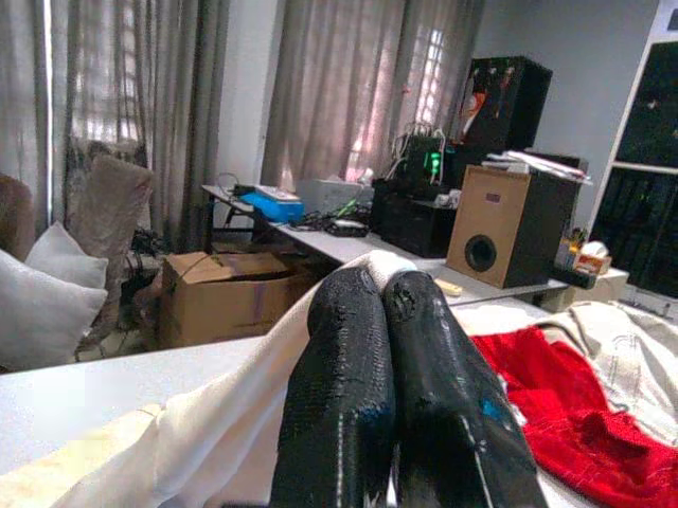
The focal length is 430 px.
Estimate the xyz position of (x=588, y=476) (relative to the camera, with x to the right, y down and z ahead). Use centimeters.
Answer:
(27.9, 25.3, 49.1)

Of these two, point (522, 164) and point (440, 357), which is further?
point (522, 164)

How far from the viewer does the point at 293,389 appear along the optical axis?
6.5 cm

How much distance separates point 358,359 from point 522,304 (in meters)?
1.14

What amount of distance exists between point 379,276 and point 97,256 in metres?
1.29

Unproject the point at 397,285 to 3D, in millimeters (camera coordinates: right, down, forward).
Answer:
(11, 6, 84)

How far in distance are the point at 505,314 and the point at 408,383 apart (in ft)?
3.04

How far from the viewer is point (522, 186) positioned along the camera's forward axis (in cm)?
116.5

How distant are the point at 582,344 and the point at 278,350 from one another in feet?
2.42

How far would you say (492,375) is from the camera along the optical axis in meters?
0.07

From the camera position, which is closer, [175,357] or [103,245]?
[175,357]

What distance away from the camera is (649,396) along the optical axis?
653 mm

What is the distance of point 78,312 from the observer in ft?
3.35

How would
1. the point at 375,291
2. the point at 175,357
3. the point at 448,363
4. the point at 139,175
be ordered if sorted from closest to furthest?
the point at 448,363 → the point at 375,291 → the point at 175,357 → the point at 139,175

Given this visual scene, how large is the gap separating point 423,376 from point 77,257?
1299mm

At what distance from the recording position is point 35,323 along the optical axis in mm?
969

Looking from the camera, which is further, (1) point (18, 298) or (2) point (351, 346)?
(1) point (18, 298)

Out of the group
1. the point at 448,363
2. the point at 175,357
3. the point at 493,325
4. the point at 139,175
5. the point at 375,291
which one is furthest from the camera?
the point at 139,175

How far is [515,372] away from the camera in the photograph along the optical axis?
0.67m

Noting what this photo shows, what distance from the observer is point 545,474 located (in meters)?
0.51

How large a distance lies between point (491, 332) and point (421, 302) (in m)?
0.82

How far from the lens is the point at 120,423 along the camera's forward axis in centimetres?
44.9

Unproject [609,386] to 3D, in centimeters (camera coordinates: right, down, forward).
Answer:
(40.7, 20.2, 65.8)
